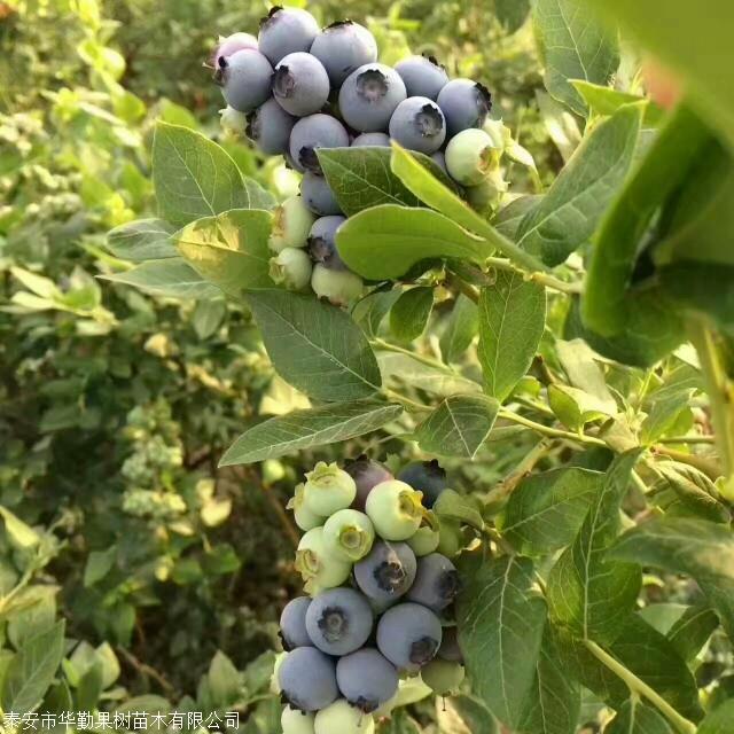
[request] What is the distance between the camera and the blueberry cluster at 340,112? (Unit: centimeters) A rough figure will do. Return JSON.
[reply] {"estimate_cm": 33}
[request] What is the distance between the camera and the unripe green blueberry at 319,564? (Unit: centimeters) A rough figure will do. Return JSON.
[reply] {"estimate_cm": 32}
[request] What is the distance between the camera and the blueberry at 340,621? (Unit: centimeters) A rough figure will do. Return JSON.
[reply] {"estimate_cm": 31}
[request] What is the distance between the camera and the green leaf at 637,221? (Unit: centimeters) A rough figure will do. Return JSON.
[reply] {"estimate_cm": 23}
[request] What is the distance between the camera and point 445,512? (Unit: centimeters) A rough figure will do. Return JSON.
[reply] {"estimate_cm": 33}
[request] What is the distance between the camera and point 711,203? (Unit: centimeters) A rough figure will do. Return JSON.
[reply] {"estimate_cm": 22}
